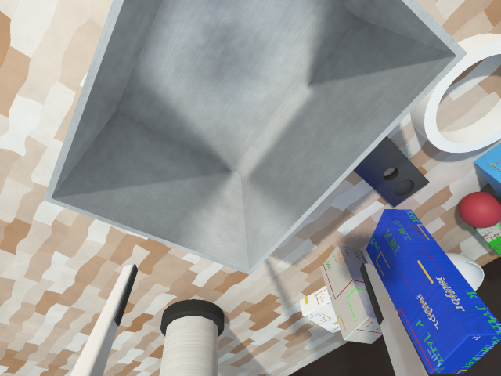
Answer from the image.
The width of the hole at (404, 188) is 22mm.
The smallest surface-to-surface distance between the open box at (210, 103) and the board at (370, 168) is 82mm.
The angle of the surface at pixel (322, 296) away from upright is 0 degrees.
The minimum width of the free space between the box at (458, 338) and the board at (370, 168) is 9mm.
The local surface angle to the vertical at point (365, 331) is 90 degrees.
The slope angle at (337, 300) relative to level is 90 degrees.
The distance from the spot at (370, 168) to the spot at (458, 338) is 157mm.
